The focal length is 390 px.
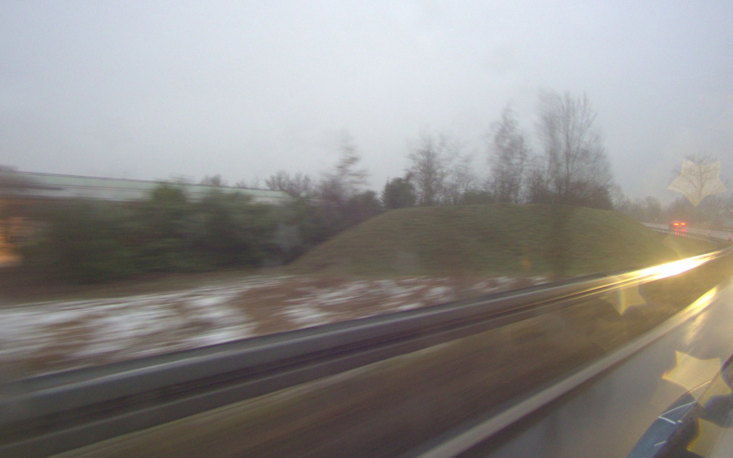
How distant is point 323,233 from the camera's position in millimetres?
28552

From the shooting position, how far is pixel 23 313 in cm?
1158

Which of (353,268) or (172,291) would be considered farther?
(353,268)

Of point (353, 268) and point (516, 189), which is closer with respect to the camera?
point (353, 268)

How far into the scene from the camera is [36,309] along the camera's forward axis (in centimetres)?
1249

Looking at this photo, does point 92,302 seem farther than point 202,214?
No

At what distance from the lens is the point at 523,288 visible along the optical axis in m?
13.2

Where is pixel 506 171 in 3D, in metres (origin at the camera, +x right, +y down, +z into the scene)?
(12.74, -5.04, 35.99)

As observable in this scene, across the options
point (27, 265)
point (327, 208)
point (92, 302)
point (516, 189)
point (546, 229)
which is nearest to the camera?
point (92, 302)

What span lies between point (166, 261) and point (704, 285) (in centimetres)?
2188

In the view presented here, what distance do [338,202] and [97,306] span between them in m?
20.1

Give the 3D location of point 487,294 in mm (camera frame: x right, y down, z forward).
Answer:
(3706, 1924, 12133)

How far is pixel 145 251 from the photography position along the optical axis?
19.7 metres

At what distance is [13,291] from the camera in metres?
15.1

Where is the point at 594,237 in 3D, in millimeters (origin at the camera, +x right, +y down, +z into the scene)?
(13986, 480, 24339)

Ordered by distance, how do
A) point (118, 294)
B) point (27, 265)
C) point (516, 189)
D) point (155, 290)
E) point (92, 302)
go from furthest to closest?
point (516, 189) → point (27, 265) → point (155, 290) → point (118, 294) → point (92, 302)

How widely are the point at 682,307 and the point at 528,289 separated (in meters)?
5.35

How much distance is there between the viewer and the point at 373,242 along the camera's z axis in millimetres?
23132

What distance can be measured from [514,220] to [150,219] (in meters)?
21.4

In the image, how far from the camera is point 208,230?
845 inches

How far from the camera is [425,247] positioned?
74.6 feet

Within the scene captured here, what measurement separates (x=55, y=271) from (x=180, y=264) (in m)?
5.24

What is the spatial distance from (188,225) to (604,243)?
2431cm
